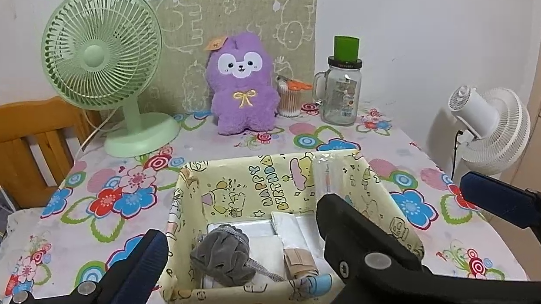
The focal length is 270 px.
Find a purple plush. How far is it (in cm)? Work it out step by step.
Location: (238, 71)
Edges: (211, 89), (270, 79)
Size in pixels = sqrt((270 - 211)**2 + (89 - 79)**2) = 60 px
Actual size ~ 12.1 cm
Depth = focal length * actual size / size in pixels = 270 * 12.1 / 60 = 54.5 cm
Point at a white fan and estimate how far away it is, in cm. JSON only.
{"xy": [494, 116], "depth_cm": 55.9}
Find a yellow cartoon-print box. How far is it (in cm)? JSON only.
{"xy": [233, 191], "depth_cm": 28.7}
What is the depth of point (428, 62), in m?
0.657
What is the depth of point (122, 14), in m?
0.312
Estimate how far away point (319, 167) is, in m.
0.280
